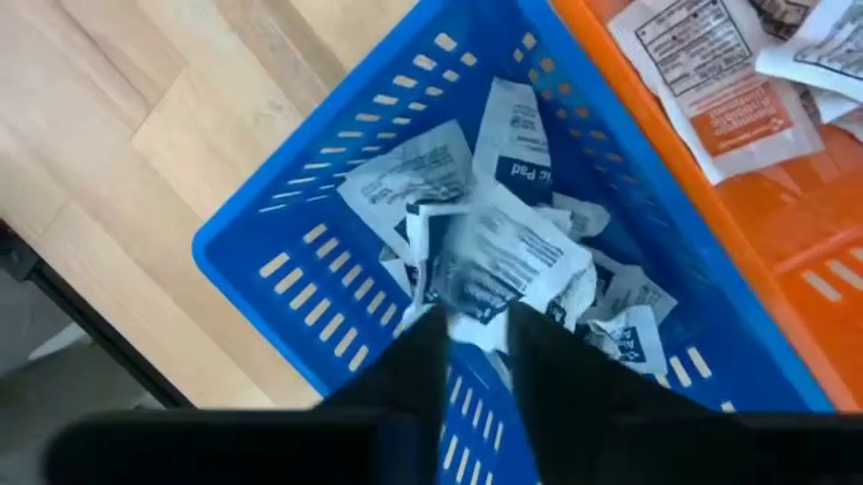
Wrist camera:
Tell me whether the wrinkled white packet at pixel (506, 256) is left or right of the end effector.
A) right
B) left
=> A) right
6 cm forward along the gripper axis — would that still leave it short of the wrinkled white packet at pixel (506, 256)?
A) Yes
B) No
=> B) No
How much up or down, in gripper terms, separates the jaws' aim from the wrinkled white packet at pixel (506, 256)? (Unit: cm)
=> up: 0.6 cm
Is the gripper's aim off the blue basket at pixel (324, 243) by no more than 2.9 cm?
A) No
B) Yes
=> A) No
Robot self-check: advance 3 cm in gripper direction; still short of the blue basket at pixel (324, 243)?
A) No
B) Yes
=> B) Yes
